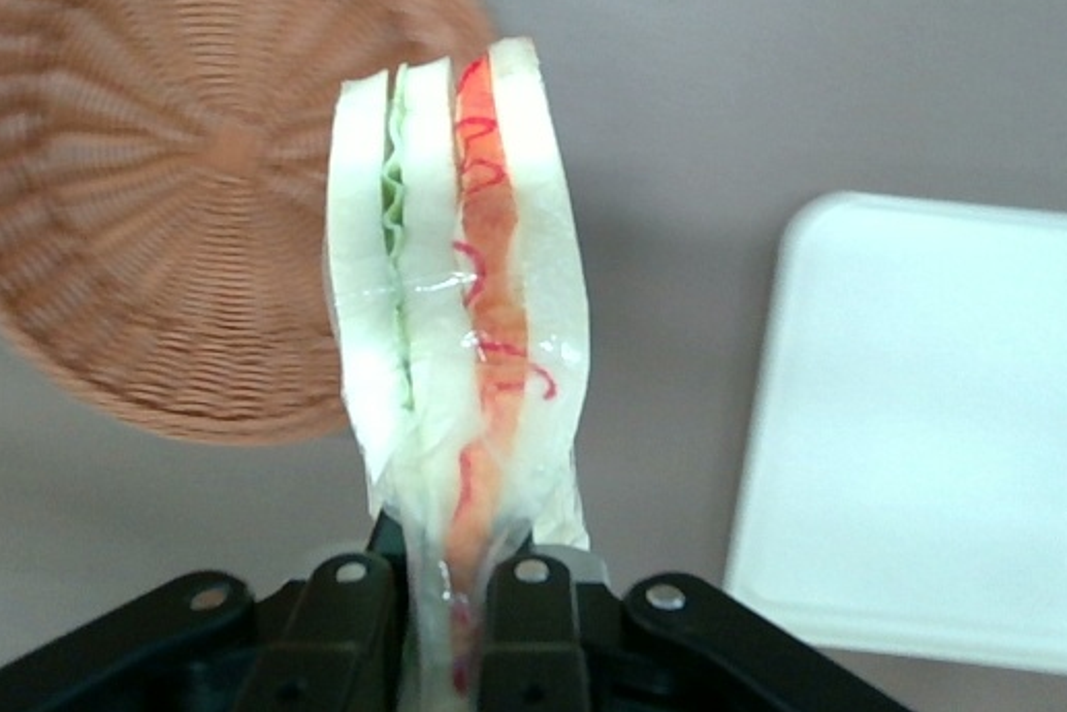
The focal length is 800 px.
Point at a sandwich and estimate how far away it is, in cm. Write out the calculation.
Position in the image: (457, 322)
Opposite edges: (346, 403), (590, 374)
Size in the image = √((590 − 346)² + (403 − 374)²) = 246 px
True size ≈ 4.7 cm
Depth = focal length × true size ÷ size in the image = 800 × 4.7 ÷ 246 = 15.3 cm
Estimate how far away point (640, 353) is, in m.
0.45
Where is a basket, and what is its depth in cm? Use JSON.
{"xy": [131, 114], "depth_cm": 41.5}
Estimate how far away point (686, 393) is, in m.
0.45
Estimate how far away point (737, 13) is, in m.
0.40
